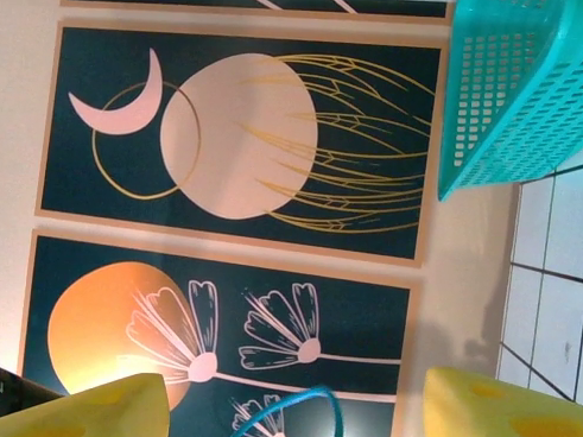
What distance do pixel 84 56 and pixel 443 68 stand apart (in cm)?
57.0

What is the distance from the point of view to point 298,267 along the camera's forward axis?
0.712 meters

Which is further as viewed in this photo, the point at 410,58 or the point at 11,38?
the point at 11,38

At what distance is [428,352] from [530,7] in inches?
18.19

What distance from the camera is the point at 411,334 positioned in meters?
0.682

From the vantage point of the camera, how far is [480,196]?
26.36 inches

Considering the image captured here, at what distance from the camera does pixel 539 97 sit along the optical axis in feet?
1.001

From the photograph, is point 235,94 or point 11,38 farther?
point 11,38

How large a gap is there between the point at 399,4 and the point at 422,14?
0.120 ft

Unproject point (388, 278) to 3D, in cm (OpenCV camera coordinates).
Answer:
(14.2, 8.8, 68.9)

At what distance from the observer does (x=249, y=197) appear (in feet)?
2.378

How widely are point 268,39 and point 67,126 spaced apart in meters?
0.363

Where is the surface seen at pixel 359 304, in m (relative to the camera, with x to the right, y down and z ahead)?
(0.100, 0.127, 0.696)

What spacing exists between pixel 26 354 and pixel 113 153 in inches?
14.61

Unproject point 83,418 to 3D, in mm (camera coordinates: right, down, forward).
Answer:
(-32, 31, 71)

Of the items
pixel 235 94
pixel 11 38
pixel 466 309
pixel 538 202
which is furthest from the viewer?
pixel 11 38

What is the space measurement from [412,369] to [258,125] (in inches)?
16.95

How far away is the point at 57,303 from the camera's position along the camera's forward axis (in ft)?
2.525

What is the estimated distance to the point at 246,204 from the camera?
72.6 cm

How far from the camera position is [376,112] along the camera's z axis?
69.6cm

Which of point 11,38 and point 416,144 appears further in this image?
point 11,38

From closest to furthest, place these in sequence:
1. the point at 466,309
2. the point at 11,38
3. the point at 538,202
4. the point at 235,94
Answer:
the point at 538,202, the point at 466,309, the point at 235,94, the point at 11,38

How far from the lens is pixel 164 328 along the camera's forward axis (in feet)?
2.442
